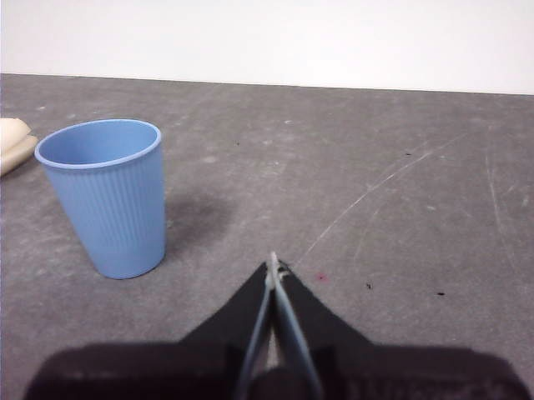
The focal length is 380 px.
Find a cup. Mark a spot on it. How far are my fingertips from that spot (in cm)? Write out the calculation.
Where the fingertips would meet: pixel (273, 271), depth ≈ 13.4 cm
Cup: pixel (103, 166), depth ≈ 23.5 cm
Ahead = object depth - fingertip depth = 23.5 - 13.4 = 10.1 cm
Right of the fingertips ≈ -10.6 cm
Down from the fingertips ≈ -4.6 cm
Straight-line distance = sqrt(ahead^2 + right^2 + down^2) = sqrt(10.1^2 + (-10.6)^2 + (-4.6)^2) = 15.3 cm
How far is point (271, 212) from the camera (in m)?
0.376
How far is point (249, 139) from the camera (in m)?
0.525
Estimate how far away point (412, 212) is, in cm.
37.1
